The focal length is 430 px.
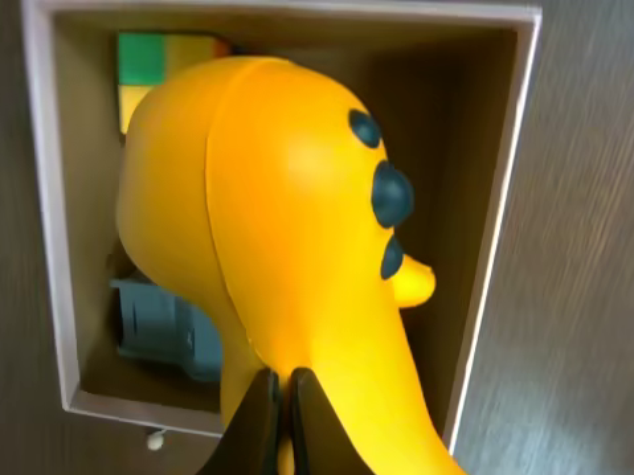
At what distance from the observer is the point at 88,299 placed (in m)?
0.212

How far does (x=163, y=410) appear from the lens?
0.698 feet

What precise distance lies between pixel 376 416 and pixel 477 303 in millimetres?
85

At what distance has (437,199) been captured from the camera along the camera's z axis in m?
0.256

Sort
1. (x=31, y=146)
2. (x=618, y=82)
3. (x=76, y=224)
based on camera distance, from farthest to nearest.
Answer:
(x=31, y=146) > (x=618, y=82) > (x=76, y=224)

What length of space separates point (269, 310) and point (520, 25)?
13.1 centimetres

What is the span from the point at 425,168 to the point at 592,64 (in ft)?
0.332

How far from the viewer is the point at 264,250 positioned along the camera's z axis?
3.32 inches

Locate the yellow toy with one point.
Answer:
(261,199)

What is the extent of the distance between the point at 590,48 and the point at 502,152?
0.434 ft

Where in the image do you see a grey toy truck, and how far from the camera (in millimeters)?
(163, 330), 230 millimeters

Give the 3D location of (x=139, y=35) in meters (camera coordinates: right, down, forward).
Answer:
(-0.087, -0.100, 0.205)

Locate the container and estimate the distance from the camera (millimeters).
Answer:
(44, 199), 182 millimeters

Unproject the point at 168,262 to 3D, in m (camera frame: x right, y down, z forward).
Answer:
(-0.032, 0.005, 0.091)

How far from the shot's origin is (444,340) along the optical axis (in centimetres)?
20.8

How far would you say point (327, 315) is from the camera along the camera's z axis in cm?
9.3

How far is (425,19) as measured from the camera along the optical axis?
15.3 centimetres

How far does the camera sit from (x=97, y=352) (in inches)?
8.82

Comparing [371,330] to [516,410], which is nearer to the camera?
[371,330]

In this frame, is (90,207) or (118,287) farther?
(118,287)
